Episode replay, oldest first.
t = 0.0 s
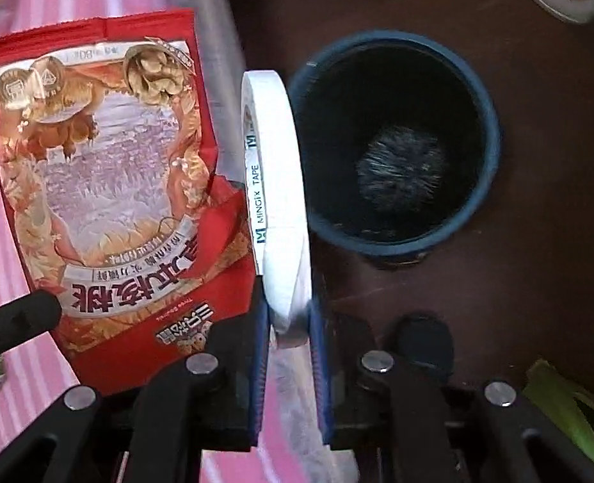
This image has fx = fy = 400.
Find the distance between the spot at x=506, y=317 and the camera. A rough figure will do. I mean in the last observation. 0.64 m
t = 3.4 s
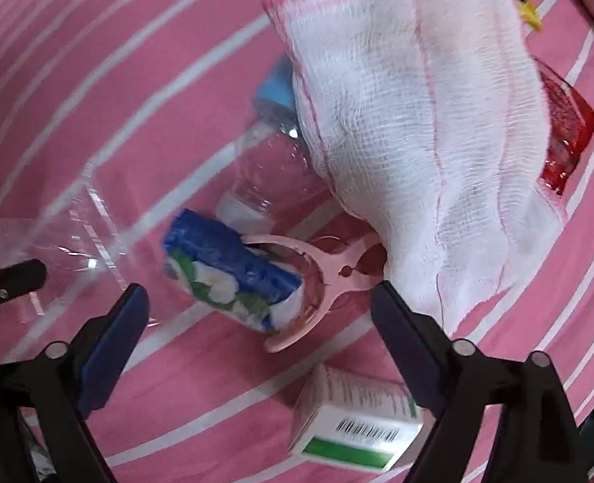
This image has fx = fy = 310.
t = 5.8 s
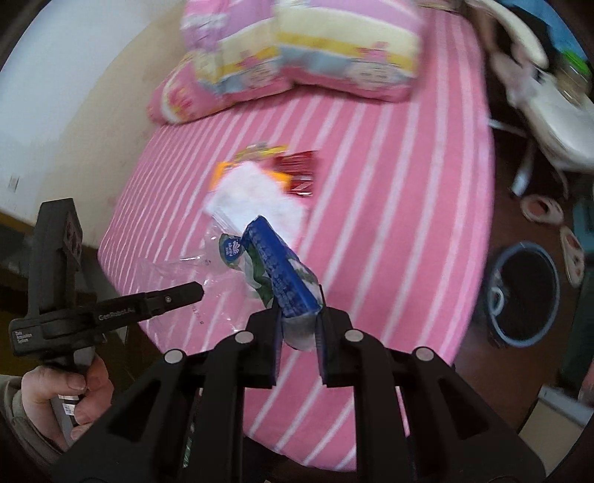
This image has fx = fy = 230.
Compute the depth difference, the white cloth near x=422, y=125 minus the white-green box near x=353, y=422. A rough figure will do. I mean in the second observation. -0.03 m
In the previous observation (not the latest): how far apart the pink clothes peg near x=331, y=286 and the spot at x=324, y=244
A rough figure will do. 0.03 m
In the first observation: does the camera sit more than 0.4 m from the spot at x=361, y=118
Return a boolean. true
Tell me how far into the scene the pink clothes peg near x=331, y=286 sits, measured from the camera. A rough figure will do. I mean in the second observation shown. 0.15 m
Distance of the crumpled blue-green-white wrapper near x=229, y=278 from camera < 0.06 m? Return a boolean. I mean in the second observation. false
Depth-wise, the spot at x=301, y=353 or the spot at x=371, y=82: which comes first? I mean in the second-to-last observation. the spot at x=371, y=82
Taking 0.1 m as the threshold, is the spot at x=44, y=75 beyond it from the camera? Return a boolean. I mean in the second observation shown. true
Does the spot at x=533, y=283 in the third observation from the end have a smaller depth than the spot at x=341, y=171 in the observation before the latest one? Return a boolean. false
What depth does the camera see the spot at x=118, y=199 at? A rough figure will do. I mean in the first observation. 0.17 m
